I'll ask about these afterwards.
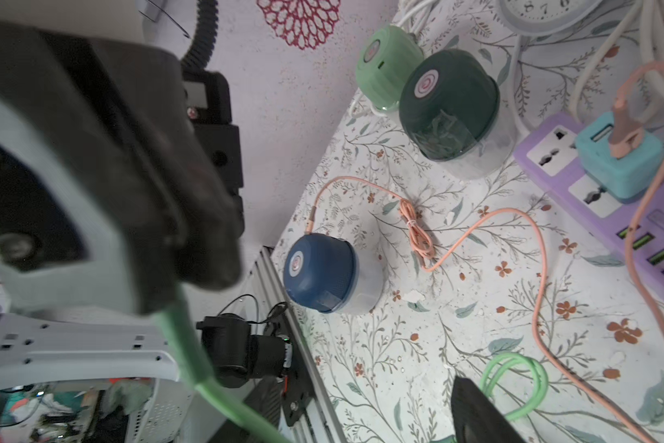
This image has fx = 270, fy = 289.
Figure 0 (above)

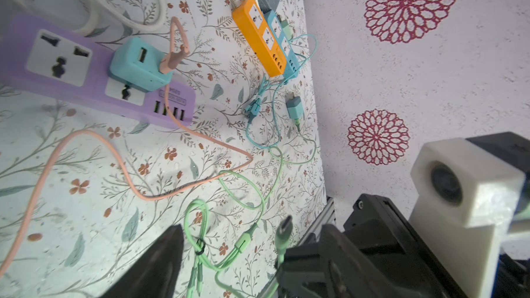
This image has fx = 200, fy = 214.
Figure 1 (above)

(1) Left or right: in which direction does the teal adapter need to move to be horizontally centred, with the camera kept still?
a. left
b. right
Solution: b.
